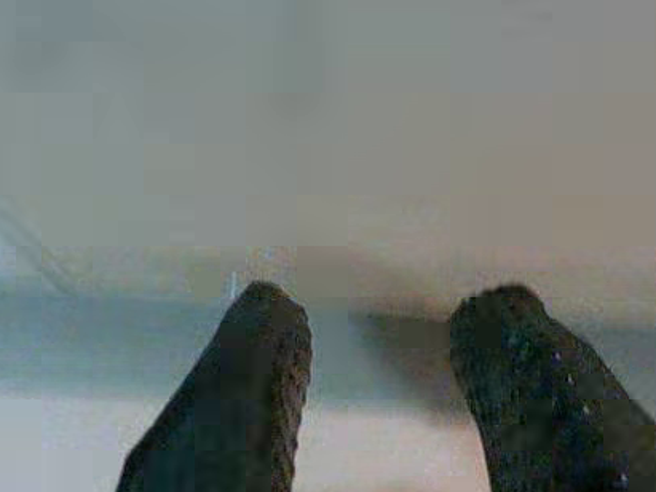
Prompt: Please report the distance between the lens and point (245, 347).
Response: Approx. 3.1 inches.

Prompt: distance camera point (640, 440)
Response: Approx. 2.5 inches.

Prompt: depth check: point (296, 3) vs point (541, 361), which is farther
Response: Point (296, 3).

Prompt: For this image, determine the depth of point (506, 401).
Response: Approx. 3.2 inches.

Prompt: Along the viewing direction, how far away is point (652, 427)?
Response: Approx. 2.6 inches.

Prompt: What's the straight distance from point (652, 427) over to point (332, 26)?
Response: Approx. 8.4 inches.

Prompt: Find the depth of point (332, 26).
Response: Approx. 9.8 inches.

